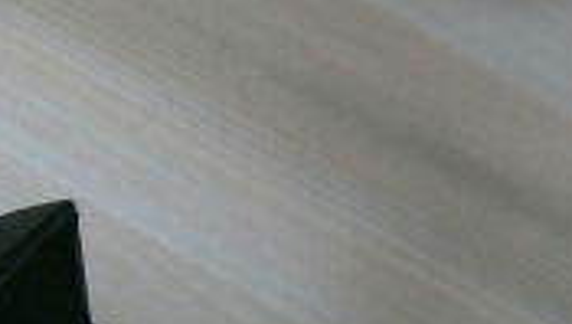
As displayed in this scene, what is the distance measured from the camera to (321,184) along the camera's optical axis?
18.5 cm

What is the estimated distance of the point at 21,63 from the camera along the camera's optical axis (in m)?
0.199

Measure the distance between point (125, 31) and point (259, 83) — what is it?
38 millimetres

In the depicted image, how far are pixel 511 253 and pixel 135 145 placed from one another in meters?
0.102

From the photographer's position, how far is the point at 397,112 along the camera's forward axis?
0.596 ft

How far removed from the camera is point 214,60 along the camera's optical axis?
19.0cm

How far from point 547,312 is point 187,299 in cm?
9.4

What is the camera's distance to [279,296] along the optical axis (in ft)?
0.613

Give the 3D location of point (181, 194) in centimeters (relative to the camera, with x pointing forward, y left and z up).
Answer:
(19.1, 2.7, -0.9)

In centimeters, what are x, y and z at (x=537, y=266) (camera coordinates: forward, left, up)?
(17.5, -6.5, -2.7)

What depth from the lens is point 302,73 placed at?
186 mm

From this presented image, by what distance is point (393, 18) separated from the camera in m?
0.182

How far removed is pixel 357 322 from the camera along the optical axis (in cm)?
18.3

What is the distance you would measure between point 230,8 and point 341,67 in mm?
33

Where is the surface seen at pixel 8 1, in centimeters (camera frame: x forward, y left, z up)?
(20.0, 7.3, 4.3)

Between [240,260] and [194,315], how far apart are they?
0.019 m

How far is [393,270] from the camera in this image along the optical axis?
18.2 centimetres

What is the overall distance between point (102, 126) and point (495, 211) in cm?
10.5
